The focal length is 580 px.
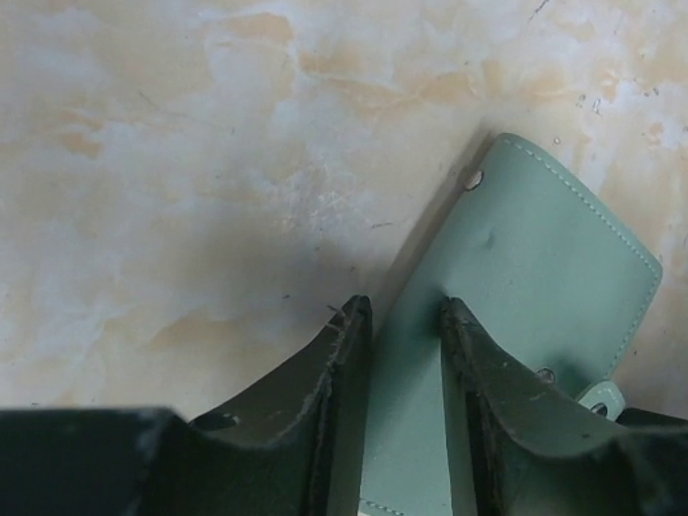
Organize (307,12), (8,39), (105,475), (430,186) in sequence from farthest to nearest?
1. (430,186)
2. (307,12)
3. (8,39)
4. (105,475)

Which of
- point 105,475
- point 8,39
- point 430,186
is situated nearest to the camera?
point 105,475

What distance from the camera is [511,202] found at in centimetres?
15.0

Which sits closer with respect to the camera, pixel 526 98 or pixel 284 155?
pixel 284 155

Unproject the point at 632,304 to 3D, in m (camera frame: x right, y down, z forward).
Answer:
(0.090, 0.015, 0.174)

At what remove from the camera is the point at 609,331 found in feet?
0.564

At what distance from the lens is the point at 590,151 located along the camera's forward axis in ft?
0.579

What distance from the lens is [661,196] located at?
195 mm

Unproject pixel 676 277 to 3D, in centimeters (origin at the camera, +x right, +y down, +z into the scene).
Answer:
(12.6, 0.8, 20.9)

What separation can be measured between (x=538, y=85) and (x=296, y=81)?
74 mm

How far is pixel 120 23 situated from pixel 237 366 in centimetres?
7.9

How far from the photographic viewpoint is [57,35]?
114 mm

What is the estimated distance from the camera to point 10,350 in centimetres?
12.3

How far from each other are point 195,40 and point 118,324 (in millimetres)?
63

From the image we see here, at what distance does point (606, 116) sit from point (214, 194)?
125 mm

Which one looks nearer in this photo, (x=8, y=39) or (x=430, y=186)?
(x=8, y=39)

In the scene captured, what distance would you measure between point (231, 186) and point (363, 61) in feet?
0.144

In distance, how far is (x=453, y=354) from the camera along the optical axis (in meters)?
0.120

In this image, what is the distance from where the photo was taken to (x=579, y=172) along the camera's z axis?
17.7 cm

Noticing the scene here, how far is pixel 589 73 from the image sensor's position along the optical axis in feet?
0.557

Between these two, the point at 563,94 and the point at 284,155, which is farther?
the point at 563,94

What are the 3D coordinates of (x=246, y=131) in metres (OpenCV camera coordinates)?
(-0.022, -0.029, 0.132)

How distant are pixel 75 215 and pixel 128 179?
1.2 centimetres
